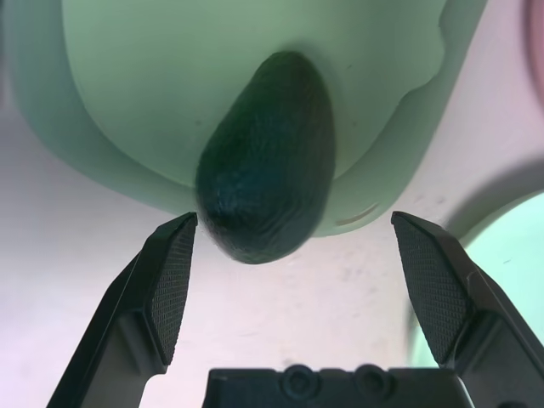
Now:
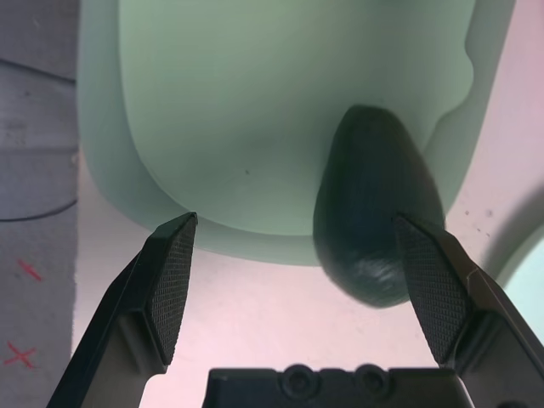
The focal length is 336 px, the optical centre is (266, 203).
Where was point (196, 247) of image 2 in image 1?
[136, 204]
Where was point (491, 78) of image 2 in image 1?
[460, 60]
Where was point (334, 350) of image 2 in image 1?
[275, 326]
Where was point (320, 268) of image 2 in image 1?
hidden
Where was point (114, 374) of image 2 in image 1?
on the gripper
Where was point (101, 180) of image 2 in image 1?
[32, 116]
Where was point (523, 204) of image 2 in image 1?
[474, 193]
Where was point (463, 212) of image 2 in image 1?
[417, 194]
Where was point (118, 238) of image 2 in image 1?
[48, 184]
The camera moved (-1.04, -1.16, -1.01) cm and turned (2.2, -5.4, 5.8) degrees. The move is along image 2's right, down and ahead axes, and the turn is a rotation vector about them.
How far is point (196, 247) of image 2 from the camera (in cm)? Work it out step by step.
Same point in image 1: (136, 204)
Lens distortion: small
With the camera's turn undone = (136, 204) rotated by (-2.2, 5.4, -5.8) degrees = (172, 228)
Shift in x = 172 - 196 = -24 px
Pixels from centre = 172 - 266 = -94 px
Depth = (focal length × move right - pixels from centre × move ahead) / shift = (336 × (-1.04) - (-94) × (-1.01)) / (-24) = (-349.44 - 94.94) / (-24) = -444.38 / (-24) = 18.5 cm
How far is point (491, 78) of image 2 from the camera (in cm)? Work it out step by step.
Same point in image 1: (460, 60)
Lens distortion: small
With the camera's turn undone = (460, 60) rotated by (-2.2, 5.4, -5.8) degrees = (485, 46)
Shift in y = 46 - 78 = -32 px
Pixels from centre = 46 - 203 = -157 px
Depth = (focal length × move down - pixels from centre × move ahead) / shift = (336 × (-1.16) - (-157) × (-1.01)) / (-32) = (-389.76 - 158.57) / (-32) = -548.33 / (-32) = 17.1 cm
